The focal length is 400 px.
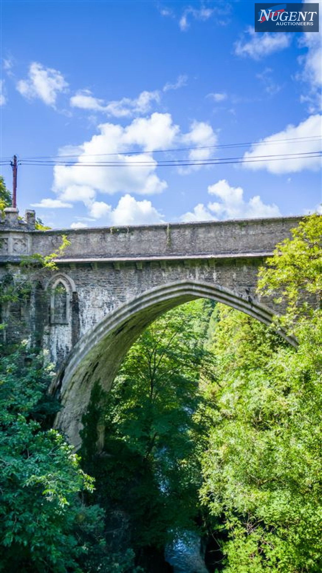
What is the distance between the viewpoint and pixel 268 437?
8562 millimetres

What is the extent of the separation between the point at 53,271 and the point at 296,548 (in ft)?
28.6

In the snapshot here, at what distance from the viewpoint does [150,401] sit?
1318 cm

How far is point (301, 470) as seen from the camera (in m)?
6.66

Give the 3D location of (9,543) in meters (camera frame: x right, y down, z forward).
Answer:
(-2.20, 3.72, 5.87)

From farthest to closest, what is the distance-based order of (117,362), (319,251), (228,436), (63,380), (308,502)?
(117,362) → (63,380) → (228,436) → (319,251) → (308,502)

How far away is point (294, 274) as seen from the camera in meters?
8.07

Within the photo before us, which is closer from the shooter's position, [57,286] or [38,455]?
[38,455]

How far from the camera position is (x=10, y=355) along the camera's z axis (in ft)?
29.1

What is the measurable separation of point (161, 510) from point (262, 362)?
18.3ft

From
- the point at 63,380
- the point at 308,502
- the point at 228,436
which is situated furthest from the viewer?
the point at 63,380

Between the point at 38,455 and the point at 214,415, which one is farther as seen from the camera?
the point at 214,415

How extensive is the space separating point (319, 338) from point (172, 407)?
778 cm

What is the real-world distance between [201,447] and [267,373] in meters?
4.74

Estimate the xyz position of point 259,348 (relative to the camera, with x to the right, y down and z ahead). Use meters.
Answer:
(3.37, 2.10, 13.84)

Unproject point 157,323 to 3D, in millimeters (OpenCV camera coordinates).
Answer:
(-142, 1328, 14664)

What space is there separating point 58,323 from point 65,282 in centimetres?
118

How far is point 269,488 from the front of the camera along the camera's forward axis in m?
7.72

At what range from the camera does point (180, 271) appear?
10.8m

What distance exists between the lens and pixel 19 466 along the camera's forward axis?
645 cm

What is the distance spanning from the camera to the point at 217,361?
16.2 metres

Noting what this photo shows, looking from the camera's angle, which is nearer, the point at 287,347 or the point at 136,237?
the point at 136,237

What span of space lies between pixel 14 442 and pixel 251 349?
33.0ft
